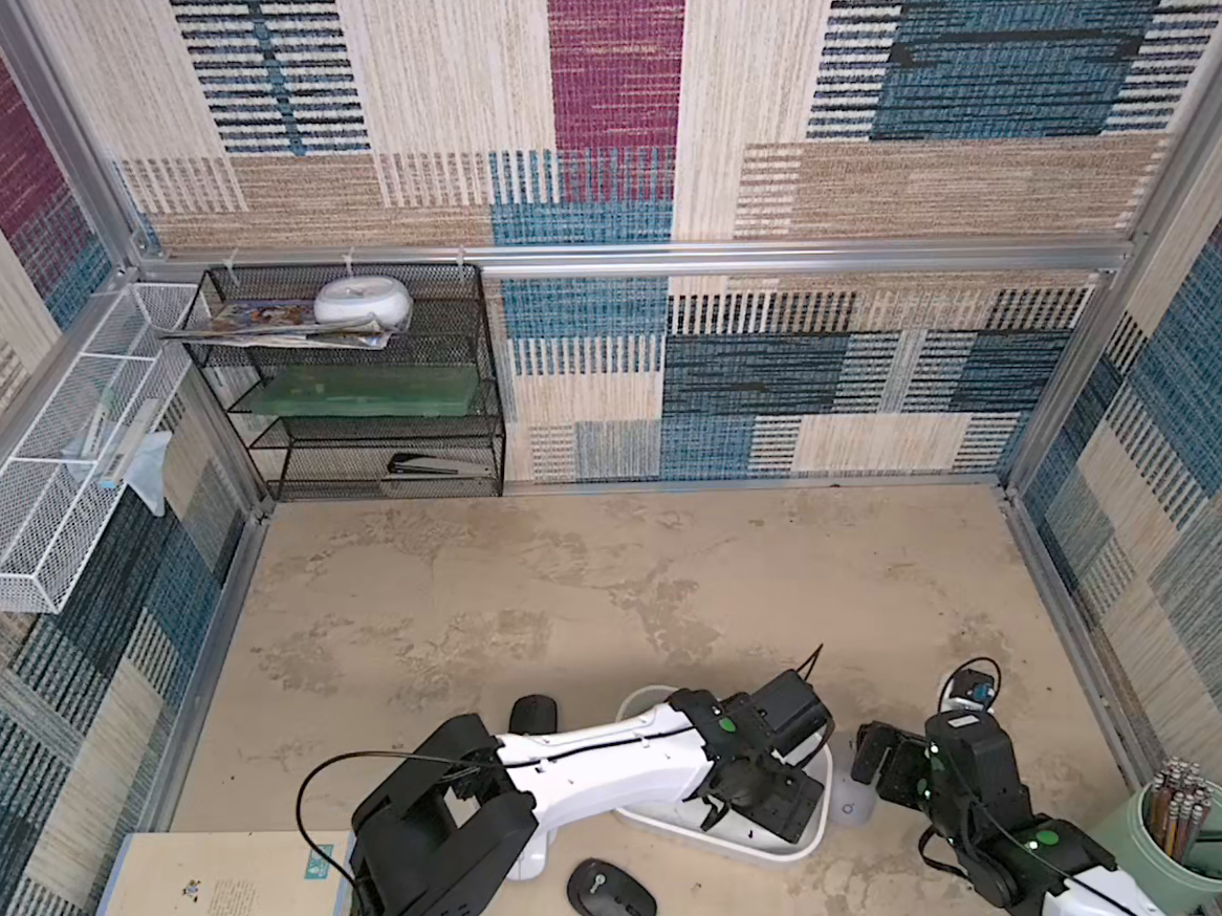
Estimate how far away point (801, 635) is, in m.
1.050
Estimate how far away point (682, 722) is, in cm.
62.6
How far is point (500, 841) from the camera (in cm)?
47.3
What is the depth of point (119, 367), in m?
0.891
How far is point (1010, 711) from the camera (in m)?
0.984
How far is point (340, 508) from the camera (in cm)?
120.7
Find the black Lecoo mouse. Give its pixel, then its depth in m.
(603, 894), 0.828 m
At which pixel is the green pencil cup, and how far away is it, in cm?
(1155, 823), 74.9 cm
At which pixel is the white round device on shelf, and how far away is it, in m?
(383, 305), 0.899 m
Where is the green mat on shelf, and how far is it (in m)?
(314, 392), 0.998 m
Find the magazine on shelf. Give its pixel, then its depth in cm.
(278, 322), 93.5 cm
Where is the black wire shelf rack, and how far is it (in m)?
(332, 384), 0.998 m
